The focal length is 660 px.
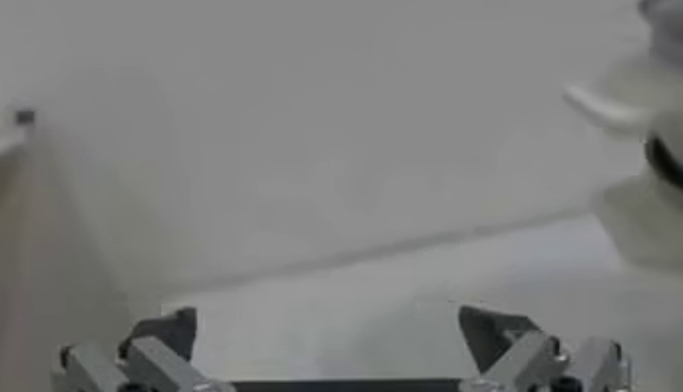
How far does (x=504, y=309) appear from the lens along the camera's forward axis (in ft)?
1.681

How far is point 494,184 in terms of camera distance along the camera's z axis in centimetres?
64.1

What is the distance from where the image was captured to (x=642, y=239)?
0.287 metres

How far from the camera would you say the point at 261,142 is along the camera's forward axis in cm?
63.2

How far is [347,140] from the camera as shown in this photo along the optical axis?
0.630 meters

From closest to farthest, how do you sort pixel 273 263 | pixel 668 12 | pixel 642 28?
pixel 668 12 → pixel 642 28 → pixel 273 263

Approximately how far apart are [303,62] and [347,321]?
0.783 feet

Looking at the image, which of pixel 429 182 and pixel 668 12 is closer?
pixel 668 12

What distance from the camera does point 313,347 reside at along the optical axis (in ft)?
1.708

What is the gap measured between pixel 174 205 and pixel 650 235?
18.66 inches

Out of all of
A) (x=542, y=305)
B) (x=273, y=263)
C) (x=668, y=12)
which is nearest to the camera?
(x=668, y=12)

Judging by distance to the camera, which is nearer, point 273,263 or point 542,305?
point 542,305

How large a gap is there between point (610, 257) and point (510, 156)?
0.431ft

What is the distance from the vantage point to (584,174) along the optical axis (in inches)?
25.05

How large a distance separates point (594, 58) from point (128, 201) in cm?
46.6

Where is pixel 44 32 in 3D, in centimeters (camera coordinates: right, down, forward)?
(-28.6, -15.7, 60.2)

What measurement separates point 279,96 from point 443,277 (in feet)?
0.735

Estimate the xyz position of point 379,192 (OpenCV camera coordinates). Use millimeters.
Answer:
(36, -4, 645)

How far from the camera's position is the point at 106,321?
692mm

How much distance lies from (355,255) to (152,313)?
225 millimetres

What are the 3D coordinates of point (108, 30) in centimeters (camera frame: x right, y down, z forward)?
(-22.2, -15.7, 60.0)

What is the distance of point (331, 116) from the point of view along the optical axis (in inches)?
24.50
